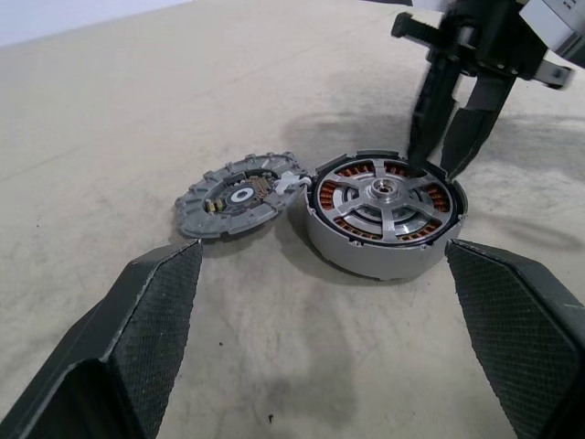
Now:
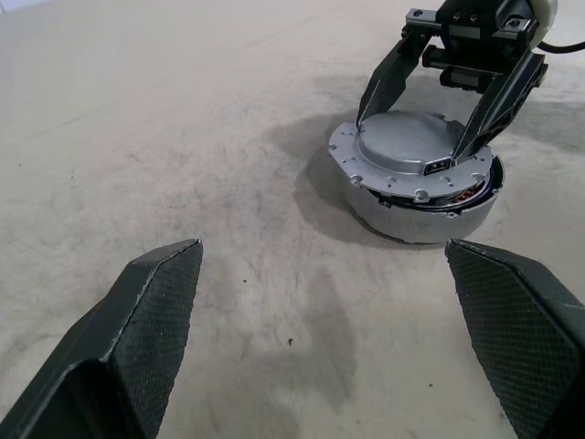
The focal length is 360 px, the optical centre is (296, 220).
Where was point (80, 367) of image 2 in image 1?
on the gripper
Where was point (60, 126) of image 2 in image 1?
[31, 169]
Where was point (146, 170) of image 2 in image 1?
[118, 217]
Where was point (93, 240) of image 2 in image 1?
[55, 299]
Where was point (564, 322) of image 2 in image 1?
on the gripper
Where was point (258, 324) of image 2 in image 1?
[234, 397]
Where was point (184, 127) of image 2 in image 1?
[161, 169]
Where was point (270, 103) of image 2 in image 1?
[251, 142]
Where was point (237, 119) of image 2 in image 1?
[216, 159]
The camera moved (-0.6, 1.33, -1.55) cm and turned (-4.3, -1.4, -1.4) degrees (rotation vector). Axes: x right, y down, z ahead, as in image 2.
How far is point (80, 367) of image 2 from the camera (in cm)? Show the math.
Same point in image 1: it moves with the camera, so can't triangulate
Depth by eye ≈ 5.4 cm
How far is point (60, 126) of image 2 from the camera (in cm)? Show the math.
Same point in image 1: (31, 169)
Lens distortion: too large to triangulate
Depth by eye ≈ 31.4 cm
